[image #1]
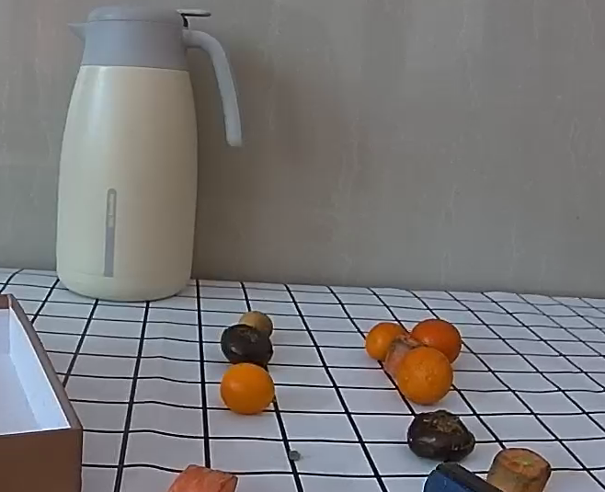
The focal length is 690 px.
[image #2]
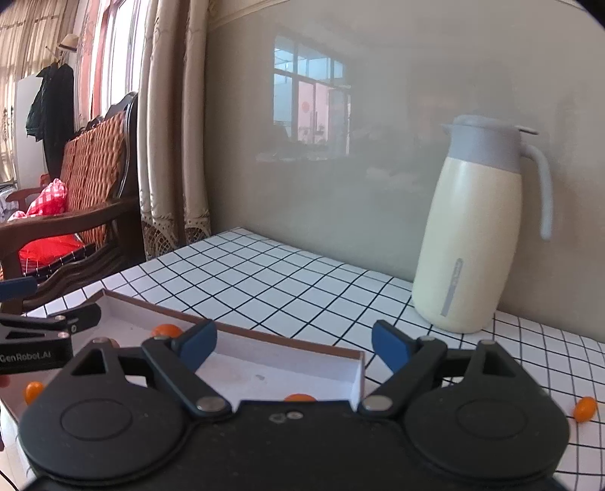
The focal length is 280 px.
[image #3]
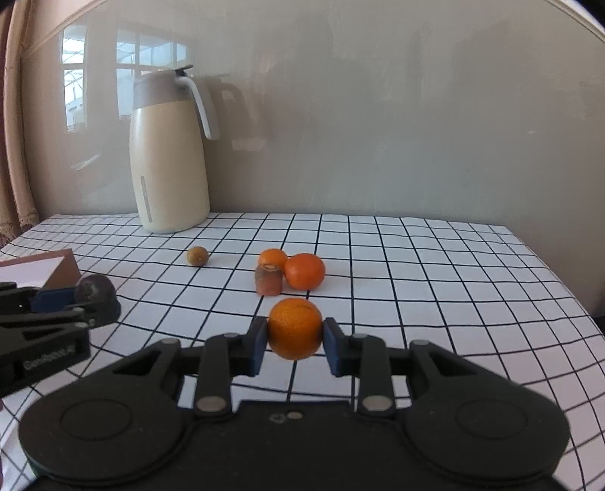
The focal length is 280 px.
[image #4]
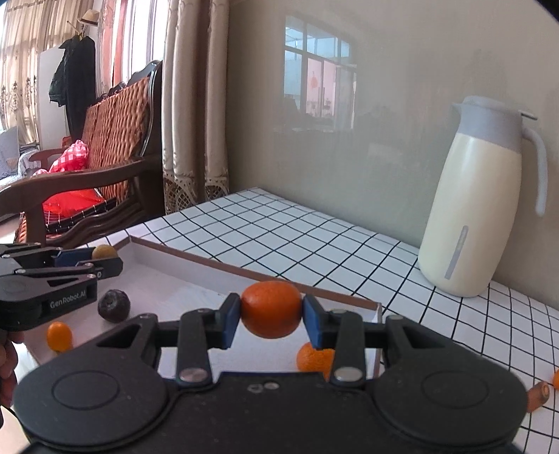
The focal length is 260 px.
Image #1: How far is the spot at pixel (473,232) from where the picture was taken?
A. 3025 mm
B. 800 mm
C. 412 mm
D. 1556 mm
B. 800 mm
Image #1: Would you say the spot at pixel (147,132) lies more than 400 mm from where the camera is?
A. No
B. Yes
B. Yes
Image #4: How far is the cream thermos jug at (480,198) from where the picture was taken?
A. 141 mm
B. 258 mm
B. 258 mm
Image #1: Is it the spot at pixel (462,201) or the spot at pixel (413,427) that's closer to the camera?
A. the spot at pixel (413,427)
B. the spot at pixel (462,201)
A. the spot at pixel (413,427)
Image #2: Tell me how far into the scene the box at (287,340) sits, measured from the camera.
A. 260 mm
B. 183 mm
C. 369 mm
A. 260 mm
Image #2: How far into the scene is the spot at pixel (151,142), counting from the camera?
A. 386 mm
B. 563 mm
B. 563 mm
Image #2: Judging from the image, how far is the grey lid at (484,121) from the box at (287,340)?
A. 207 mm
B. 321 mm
B. 321 mm
